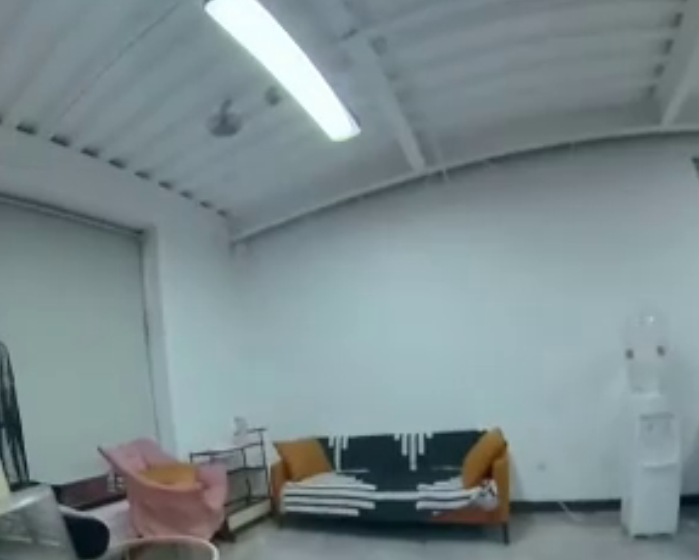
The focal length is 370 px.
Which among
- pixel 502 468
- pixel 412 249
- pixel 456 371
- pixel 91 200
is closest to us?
pixel 502 468

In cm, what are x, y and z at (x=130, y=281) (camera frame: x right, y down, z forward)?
(-181.5, -8.9, 283.1)

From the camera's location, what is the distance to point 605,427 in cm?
243.8

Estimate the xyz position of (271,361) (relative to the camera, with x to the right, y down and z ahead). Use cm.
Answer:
(-75.7, 77.8, 351.1)

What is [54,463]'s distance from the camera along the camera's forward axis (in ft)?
5.641

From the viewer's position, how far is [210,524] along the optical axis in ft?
5.899

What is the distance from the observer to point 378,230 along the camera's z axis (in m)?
3.460

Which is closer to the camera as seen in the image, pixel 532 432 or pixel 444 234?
pixel 532 432

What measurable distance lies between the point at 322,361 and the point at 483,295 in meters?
1.487

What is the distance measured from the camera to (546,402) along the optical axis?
2.632 metres

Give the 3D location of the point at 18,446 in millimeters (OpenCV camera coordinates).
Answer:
(-1449, 622, 1087)

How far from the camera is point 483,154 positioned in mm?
3100

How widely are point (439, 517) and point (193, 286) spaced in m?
2.771

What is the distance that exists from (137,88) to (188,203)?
1442mm

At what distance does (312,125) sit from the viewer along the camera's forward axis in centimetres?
284.0

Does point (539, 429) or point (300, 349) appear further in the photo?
point (300, 349)

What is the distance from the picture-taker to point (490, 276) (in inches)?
119.32

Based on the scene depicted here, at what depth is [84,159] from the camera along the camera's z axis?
7.934 feet

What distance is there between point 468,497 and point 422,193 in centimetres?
247.7

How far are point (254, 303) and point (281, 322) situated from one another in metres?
0.392

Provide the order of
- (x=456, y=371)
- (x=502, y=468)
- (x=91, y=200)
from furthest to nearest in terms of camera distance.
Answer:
(x=456, y=371) → (x=91, y=200) → (x=502, y=468)

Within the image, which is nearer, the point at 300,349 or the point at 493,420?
the point at 493,420

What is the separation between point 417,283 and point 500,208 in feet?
3.005
